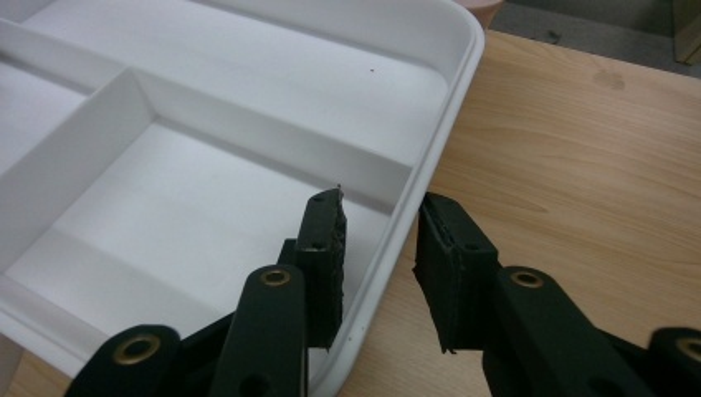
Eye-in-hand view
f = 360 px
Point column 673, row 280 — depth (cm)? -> About 21.1 cm.
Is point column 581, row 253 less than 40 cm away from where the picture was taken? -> Yes.
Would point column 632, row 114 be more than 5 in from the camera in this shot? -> Yes.
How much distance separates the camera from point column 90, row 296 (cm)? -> About 15.3 cm.
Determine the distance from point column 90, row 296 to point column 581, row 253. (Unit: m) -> About 0.263 m.
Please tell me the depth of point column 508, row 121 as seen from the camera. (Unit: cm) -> About 27.6 cm.
